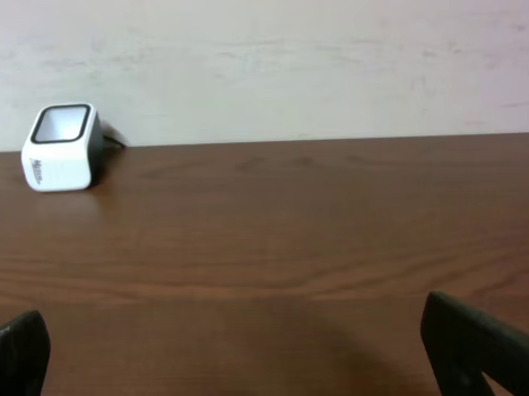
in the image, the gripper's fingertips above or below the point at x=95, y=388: above
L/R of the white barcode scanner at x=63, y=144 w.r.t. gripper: left
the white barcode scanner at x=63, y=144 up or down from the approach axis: down
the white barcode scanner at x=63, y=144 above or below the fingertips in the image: above
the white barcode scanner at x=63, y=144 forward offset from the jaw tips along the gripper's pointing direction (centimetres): 38.7
